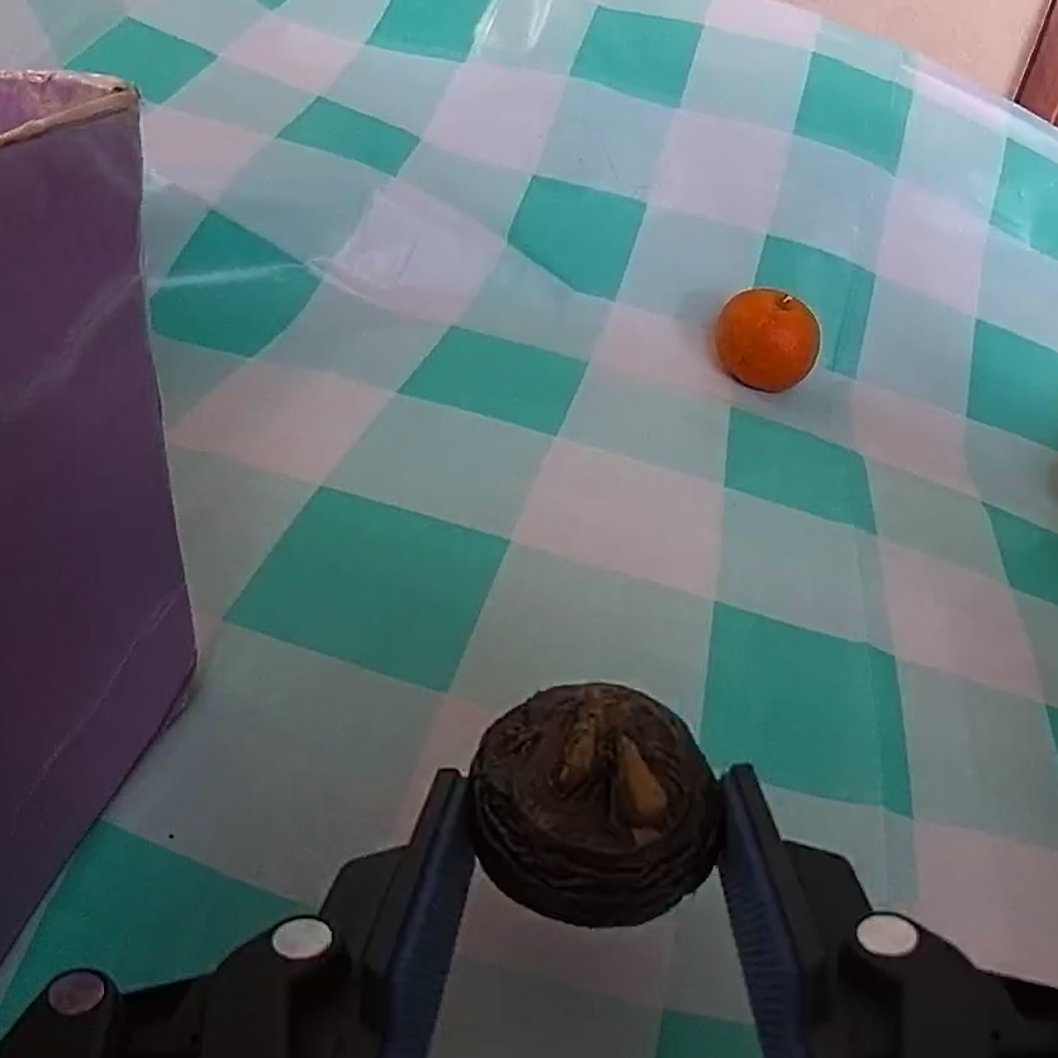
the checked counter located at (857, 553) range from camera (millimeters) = 247
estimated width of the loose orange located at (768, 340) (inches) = 1.8
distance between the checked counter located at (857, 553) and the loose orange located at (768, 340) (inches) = 4.1
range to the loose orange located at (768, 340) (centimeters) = 29.7
